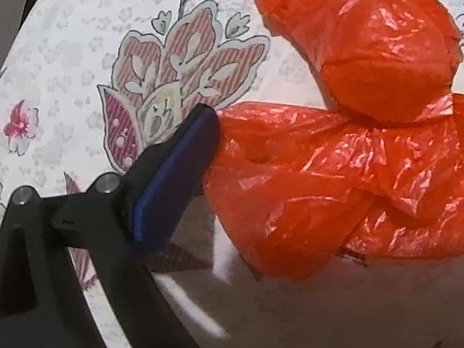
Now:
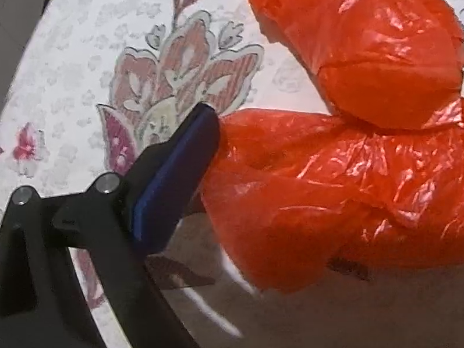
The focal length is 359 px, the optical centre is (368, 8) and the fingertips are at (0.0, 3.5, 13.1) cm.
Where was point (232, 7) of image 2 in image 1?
out of view
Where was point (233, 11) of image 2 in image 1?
[240, 3]
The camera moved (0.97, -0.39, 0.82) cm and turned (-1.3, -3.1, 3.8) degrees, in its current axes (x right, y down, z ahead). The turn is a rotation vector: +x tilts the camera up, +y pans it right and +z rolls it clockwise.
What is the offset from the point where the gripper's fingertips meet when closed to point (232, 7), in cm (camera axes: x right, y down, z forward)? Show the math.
Same point in image 1: out of view, so can't triangulate
Depth ≈ 14.7 cm
Right of the camera ≈ -5.8 cm
Down from the camera ≈ 0.0 cm
From the fingertips = (right, down, depth) - fingertips = (-5.8, 0.0, 14.7) - (0.0, 3.5, 13.1) = (-5.8, -3.5, 1.6) cm
Between the fingers? no
